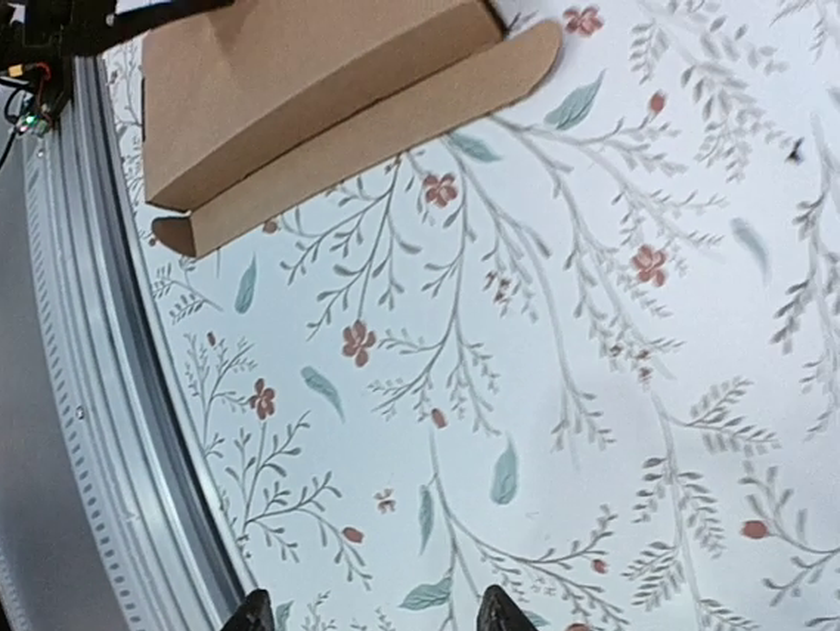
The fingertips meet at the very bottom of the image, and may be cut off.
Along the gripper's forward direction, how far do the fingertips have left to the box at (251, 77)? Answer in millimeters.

Close to 181 millimeters.

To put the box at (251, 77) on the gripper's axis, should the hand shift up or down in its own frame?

Move up.

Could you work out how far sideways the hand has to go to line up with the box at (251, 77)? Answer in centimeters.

My estimate is 5.6 centimeters to the left.

